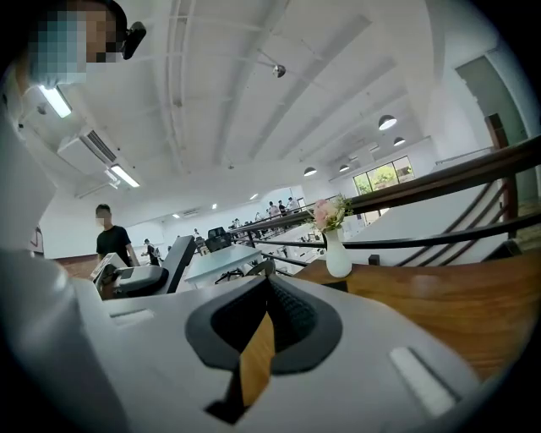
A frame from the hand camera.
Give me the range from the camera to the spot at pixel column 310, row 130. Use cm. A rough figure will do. 426 centimeters from the camera.
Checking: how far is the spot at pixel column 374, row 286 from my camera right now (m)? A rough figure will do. About 0.39 meters.
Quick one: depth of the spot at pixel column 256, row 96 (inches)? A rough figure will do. I'd say 101 inches.
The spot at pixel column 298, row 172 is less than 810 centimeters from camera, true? Yes
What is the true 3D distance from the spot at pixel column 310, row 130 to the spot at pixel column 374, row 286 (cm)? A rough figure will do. Close to 535 centimeters.
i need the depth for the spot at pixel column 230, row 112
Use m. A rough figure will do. It's about 2.84 meters away.
